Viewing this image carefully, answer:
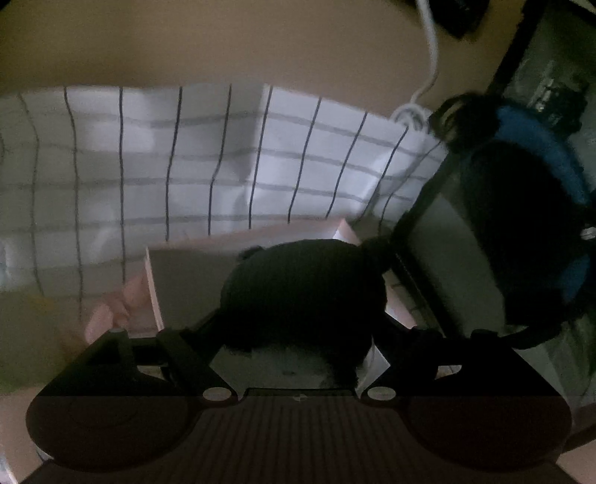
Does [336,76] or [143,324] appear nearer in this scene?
[143,324]

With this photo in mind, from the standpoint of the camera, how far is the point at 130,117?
167mm

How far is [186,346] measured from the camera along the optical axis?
0.084 meters

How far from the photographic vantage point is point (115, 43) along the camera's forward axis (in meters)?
0.141

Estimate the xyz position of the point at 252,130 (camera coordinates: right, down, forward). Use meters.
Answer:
(-0.047, -0.118, 0.258)

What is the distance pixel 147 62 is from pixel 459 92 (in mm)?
385

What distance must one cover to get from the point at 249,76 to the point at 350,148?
0.437ft

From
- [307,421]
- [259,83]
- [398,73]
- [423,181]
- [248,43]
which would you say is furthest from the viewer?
[423,181]

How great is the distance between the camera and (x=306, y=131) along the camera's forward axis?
27.3cm

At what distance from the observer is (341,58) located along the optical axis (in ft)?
0.759

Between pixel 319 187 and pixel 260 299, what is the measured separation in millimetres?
235

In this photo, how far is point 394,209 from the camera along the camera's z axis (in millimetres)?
371

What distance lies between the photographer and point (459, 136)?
0.265 meters

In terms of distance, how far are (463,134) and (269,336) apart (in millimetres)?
298

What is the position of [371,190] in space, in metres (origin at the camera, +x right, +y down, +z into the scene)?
(0.087, -0.073, 0.332)

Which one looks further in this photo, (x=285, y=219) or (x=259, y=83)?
(x=285, y=219)

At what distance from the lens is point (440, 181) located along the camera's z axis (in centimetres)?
30.0
